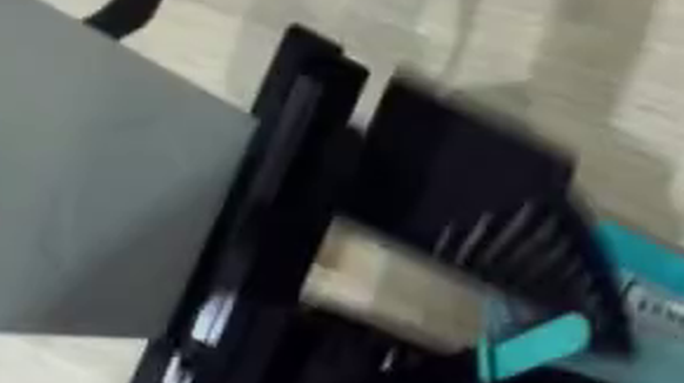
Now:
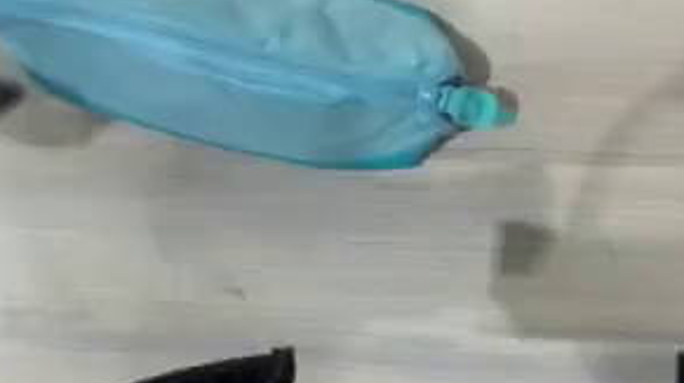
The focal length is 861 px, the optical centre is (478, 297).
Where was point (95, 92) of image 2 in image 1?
out of view
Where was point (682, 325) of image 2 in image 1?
out of view
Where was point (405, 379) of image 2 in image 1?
out of view
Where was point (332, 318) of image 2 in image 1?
out of view
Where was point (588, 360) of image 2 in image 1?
out of view
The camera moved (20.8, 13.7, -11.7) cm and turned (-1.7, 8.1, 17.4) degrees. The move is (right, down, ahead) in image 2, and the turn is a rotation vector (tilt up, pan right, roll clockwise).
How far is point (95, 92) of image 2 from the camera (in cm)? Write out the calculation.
Same point in image 1: out of view, so can't triangulate
Depth by eye ≈ 41.4 cm
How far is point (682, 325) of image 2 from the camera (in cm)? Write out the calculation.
Same point in image 1: out of view, so can't triangulate
Depth by eye ≈ 43.3 cm
